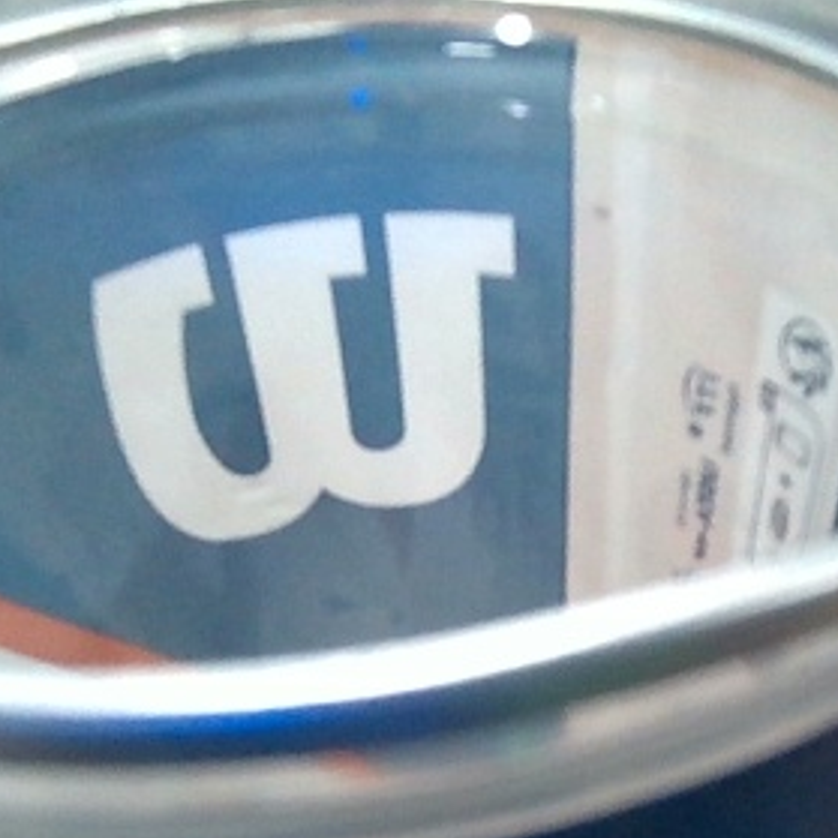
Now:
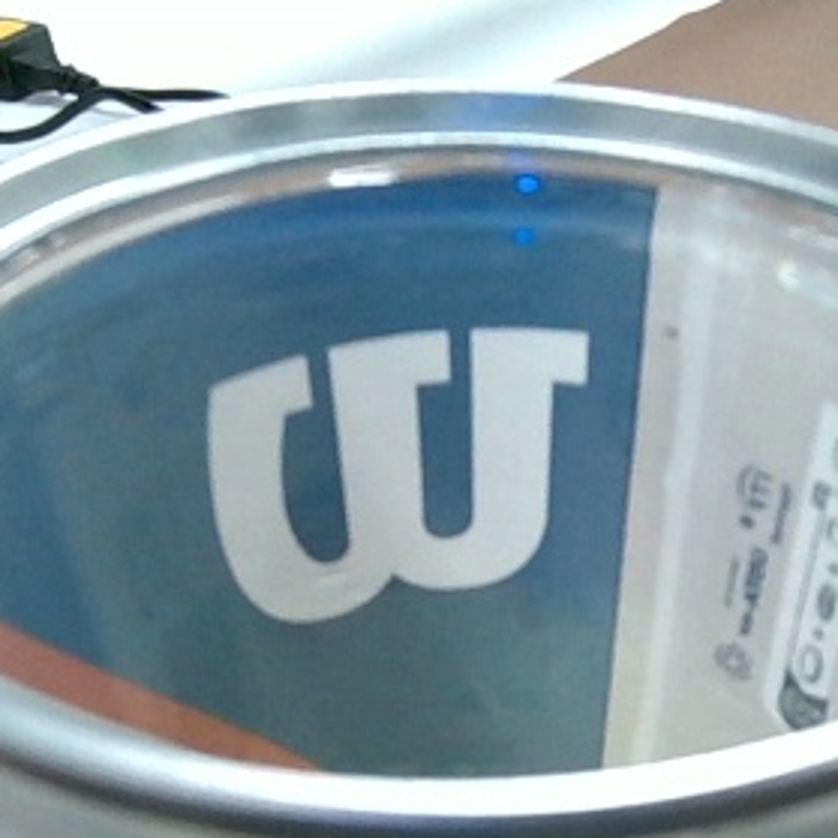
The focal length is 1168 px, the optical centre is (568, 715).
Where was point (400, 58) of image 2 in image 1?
out of view
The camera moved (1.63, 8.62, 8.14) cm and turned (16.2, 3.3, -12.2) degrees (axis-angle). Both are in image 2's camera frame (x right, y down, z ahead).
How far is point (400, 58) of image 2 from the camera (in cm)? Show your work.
In image 1: out of view, so can't triangulate
Depth by eye ≈ 68.2 cm
